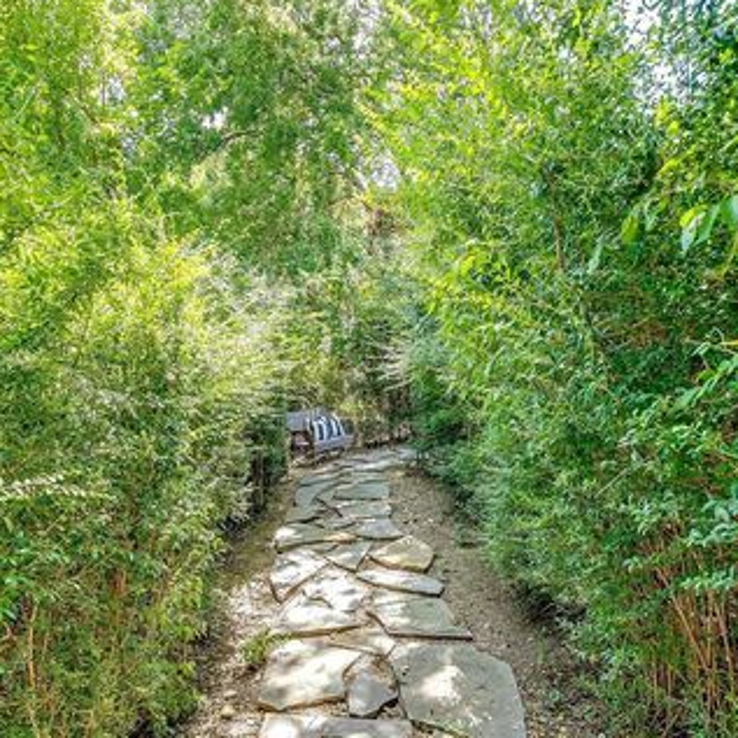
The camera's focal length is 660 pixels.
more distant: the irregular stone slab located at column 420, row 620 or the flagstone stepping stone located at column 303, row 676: irregular stone slab
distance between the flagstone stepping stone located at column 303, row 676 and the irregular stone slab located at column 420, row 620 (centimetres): 71
